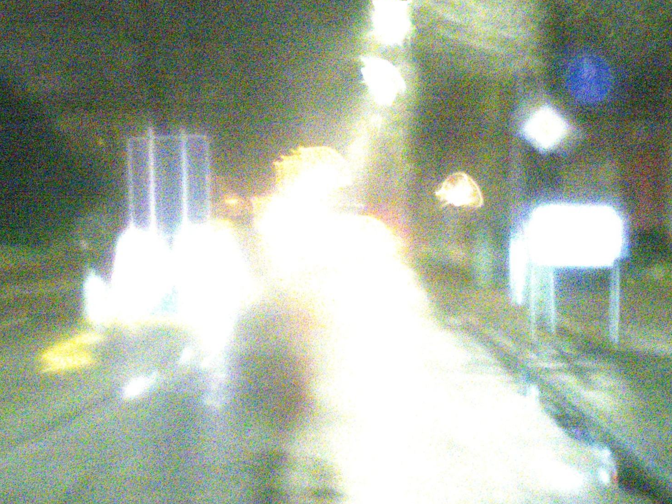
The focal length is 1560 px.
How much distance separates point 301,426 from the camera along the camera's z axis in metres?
12.1

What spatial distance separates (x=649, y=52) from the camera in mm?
18934

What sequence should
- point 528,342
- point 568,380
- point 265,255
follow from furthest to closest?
point 265,255 → point 528,342 → point 568,380

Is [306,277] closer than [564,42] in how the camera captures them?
No

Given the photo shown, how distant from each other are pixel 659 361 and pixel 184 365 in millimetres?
9190

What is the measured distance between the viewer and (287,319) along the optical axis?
81.9ft

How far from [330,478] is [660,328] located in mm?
9525

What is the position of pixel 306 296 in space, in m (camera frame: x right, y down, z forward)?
(-0.47, 0.71, 24.96)

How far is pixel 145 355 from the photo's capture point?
25.2m

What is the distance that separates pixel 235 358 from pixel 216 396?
664 mm

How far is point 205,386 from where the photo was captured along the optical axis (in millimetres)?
24991

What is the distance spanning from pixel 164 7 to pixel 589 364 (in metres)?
29.2

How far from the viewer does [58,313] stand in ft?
82.6

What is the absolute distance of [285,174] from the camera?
25.2m

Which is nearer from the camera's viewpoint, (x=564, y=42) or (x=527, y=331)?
(x=564, y=42)

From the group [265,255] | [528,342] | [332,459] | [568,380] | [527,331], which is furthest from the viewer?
[265,255]

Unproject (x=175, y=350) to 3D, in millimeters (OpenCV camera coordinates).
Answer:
(-2591, 1572, 25172)

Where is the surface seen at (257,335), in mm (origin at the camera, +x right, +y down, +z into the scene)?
(-1245, 1319, 24970)

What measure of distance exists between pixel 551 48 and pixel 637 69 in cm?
110

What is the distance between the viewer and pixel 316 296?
25.0m

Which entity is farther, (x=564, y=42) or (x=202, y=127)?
(x=202, y=127)

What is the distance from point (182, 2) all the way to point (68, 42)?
3354mm

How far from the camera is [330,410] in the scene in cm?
1344
